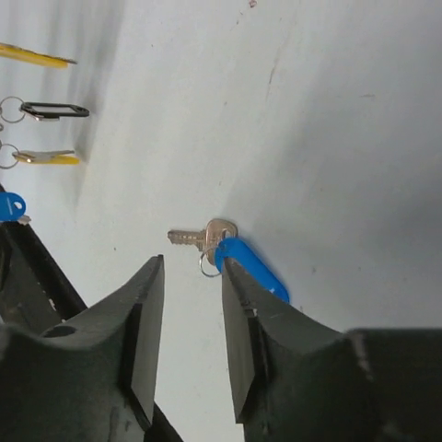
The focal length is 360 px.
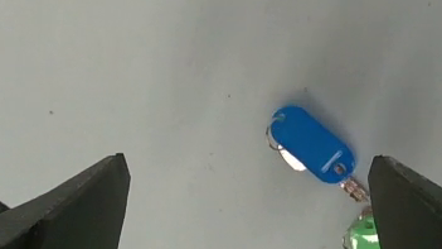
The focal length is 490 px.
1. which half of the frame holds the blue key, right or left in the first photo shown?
left
